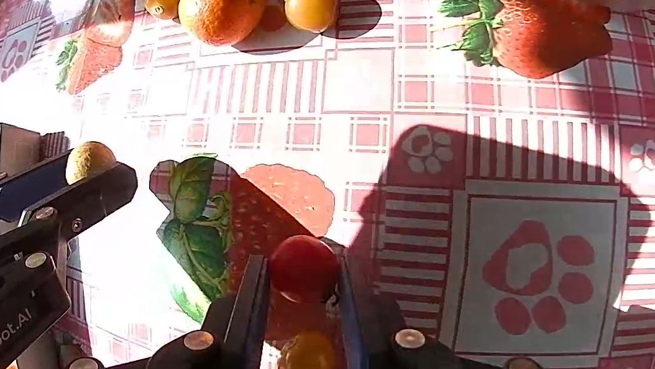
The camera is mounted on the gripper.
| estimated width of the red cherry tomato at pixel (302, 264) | 0.9 in |
